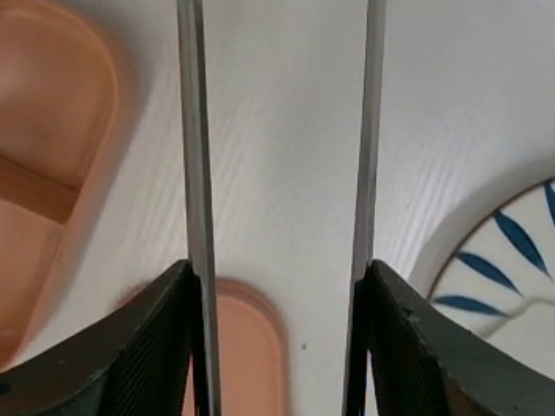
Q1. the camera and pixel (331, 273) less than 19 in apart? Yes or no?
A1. Yes

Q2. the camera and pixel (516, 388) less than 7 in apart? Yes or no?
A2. Yes

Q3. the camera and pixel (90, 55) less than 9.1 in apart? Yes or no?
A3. No

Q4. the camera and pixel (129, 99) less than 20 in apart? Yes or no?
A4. Yes

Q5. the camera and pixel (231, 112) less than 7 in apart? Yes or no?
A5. No

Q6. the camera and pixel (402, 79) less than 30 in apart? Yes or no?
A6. Yes

